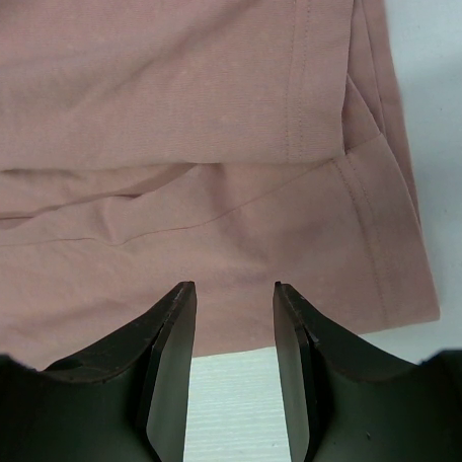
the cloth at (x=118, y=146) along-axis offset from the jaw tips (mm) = 91
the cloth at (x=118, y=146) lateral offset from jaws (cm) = left: 6.1
